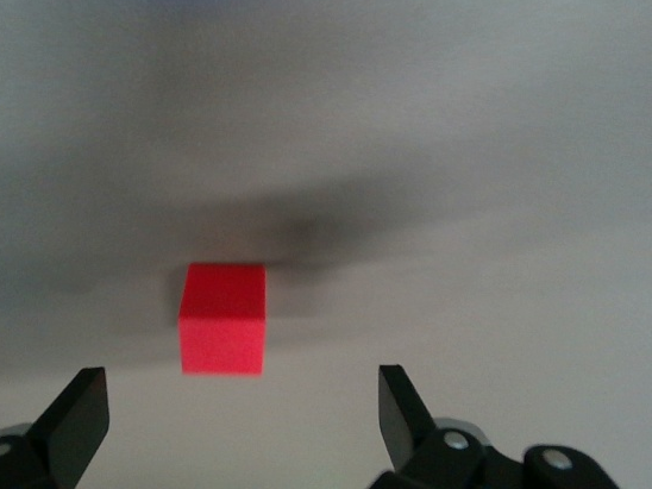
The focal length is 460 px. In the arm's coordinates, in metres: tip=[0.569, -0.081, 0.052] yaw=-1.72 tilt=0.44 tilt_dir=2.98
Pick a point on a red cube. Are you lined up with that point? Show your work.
Red cube: pixel (224, 320)
Going straight down, the gripper lands at: (247, 300)
Offset right in the image: about -0.010 m
Offset up in the image: about -0.003 m
Image right, in the arm's axes = (cos(yaw), sin(yaw)) = (cos(-1.72), sin(-1.72)) = (-0.149, -0.989)
Image up, in the arm's axes = (-sin(yaw), cos(yaw)) = (0.989, -0.149)
Move = offset right * image right + offset up * image up = -0.010 * (-0.149, -0.989) + (-0.003) * (0.989, -0.149) = (-0.001, 0.010) m
Target = tip + move = (0.569, -0.081) + (-0.001, 0.010) = (0.568, -0.071) m
Distance to move = sqrt((-0.001)^2 + 0.010^2) = 0.010 m
Lined up (within 0.02 m)? 0.010 < 0.02, so yes
